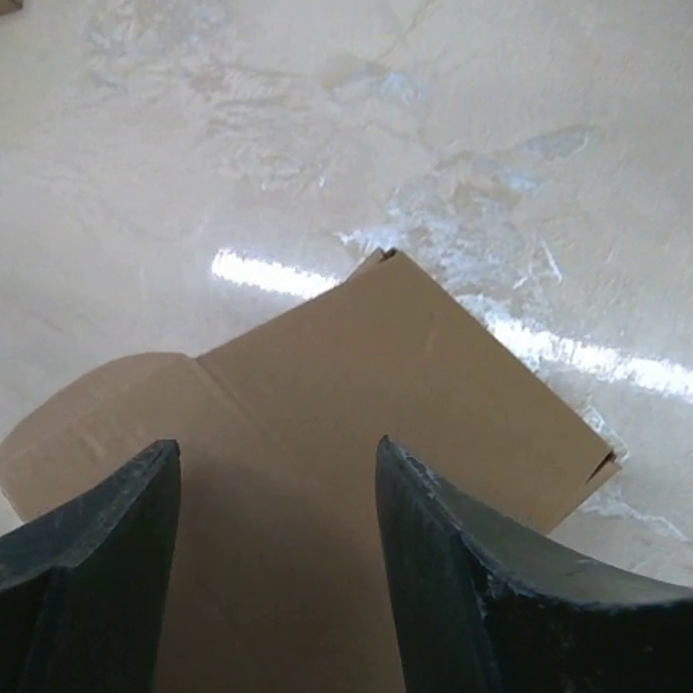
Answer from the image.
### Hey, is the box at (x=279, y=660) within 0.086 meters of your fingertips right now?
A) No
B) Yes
B

